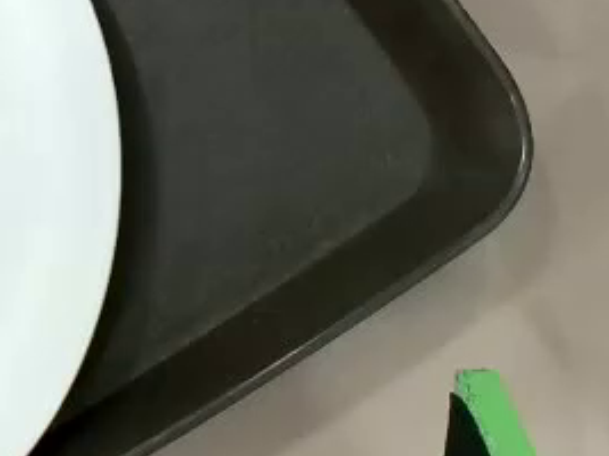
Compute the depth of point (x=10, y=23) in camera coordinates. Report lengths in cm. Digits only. 22.3
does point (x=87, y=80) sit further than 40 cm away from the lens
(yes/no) no
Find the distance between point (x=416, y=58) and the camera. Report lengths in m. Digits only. 0.232
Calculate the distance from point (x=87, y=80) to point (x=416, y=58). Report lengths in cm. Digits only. 9.3
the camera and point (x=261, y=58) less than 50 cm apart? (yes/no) yes
